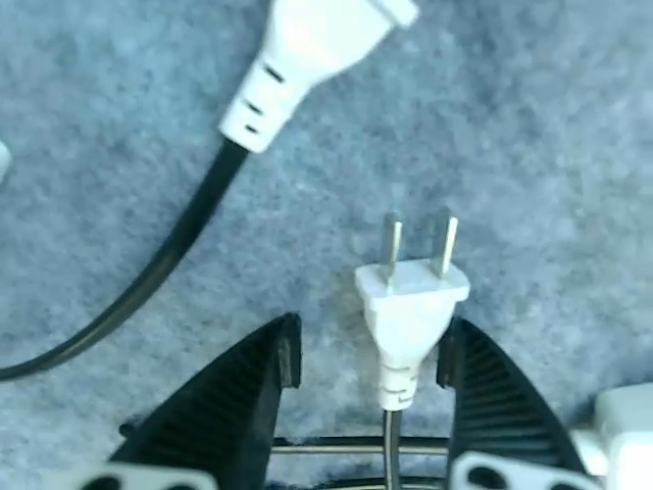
### Give the depth of point [507, 28] relative to the camera. (in cm)
9.7 cm, roughly.

### Estimate depth: point [291, 399]. (in cm)
It's about 14.6 cm away.

### Determine whether point [621, 402] or the white two-prong plug at [410, 300] is closer to the camera.
The white two-prong plug at [410, 300] is nearer.

### Give me the depth of point [147, 189]. (in cm)
Close to 11.2 cm.

